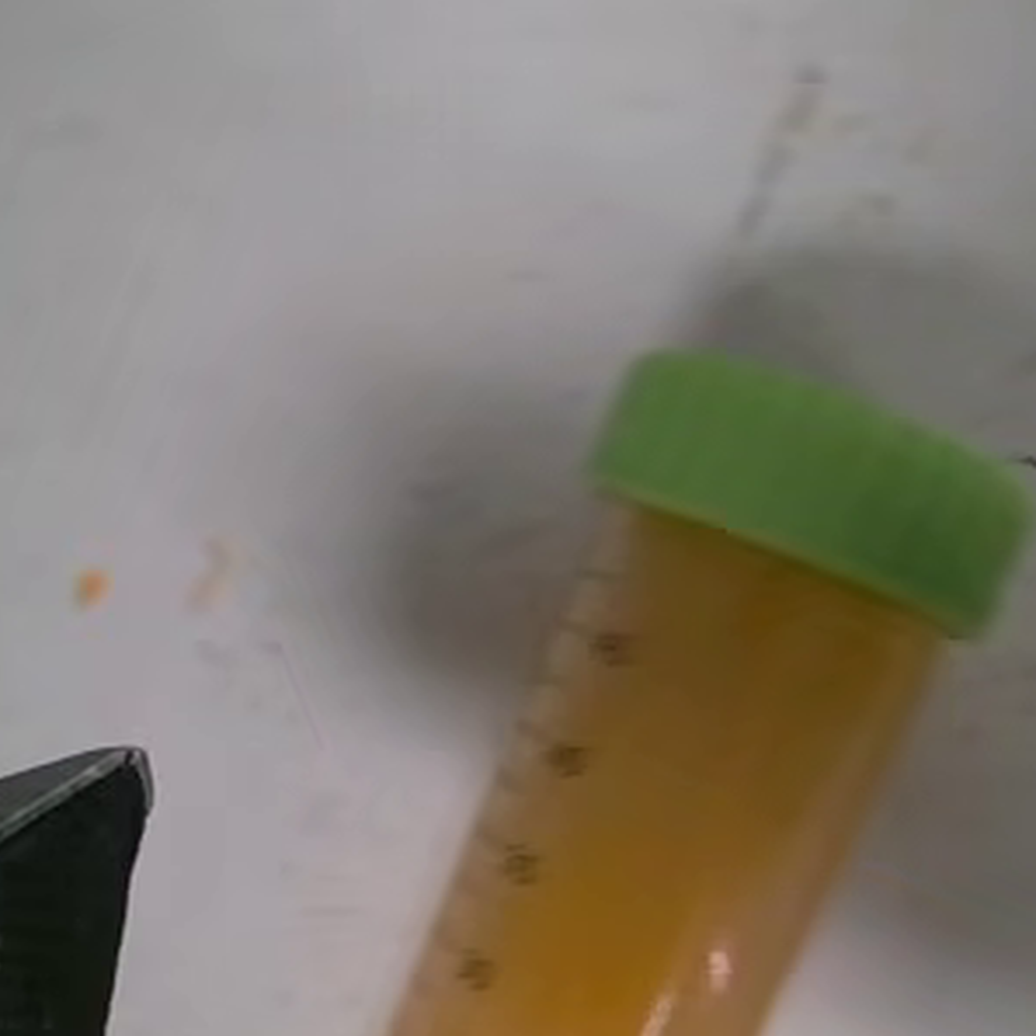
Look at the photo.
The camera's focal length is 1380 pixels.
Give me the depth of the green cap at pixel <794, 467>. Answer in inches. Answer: It's 3.9in away.
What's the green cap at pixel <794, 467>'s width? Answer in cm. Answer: Approximately 1.2cm.
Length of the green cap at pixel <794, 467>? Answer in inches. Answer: 1.3in or so.
